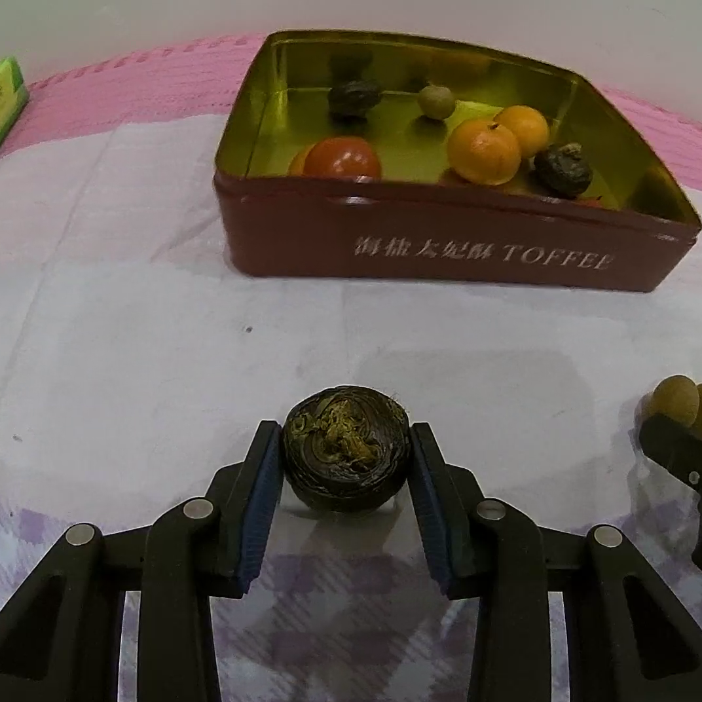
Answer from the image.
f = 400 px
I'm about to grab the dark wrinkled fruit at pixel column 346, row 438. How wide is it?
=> 35 millimeters.
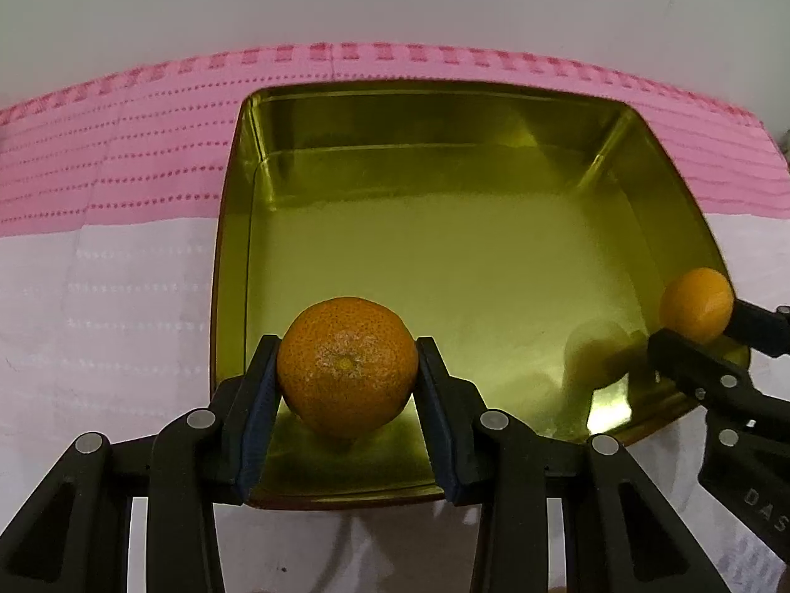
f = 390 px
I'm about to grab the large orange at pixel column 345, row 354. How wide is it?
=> 39 millimeters.
